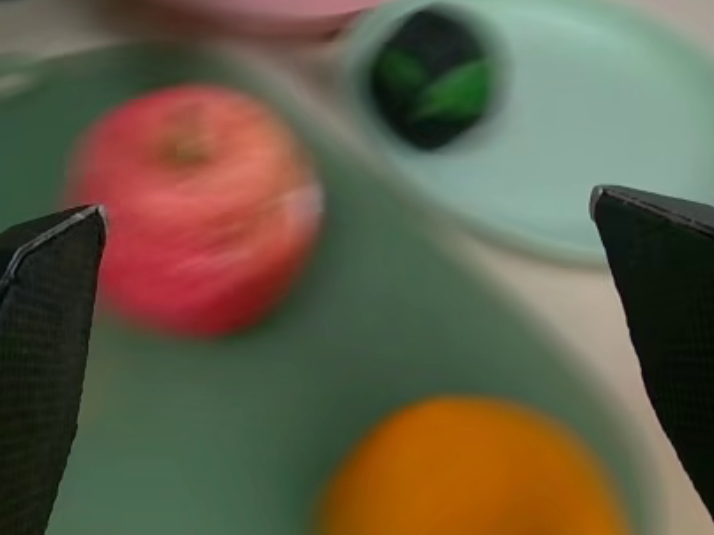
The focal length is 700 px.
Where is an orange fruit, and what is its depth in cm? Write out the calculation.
Pixel: (478, 519)
Opposite edges: (322, 502), (615, 502)
Span in the image = 615 − 322 = 293 px
Actual span ≈ 6.9 cm
Distance = focal length × actual span ÷ span in the image = 700 × 6.9 ÷ 293 = 16.5 cm
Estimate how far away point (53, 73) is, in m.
0.329
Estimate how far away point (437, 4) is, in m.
0.386
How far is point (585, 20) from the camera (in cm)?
37.9
